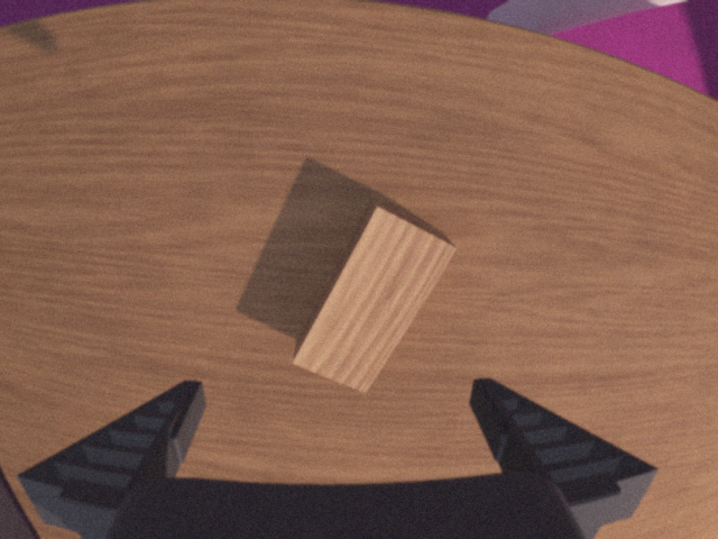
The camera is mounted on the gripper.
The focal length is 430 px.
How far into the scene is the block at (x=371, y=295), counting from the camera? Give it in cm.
Approximately 22.6 cm.
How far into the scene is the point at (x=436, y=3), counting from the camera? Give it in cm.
Approximately 75.4 cm.
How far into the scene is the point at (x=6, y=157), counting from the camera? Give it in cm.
Approximately 20.7 cm.
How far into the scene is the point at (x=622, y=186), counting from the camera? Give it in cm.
Approximately 24.0 cm.
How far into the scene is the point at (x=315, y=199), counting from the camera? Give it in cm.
Approximately 23.3 cm.
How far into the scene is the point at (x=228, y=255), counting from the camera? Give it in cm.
Approximately 24.2 cm.
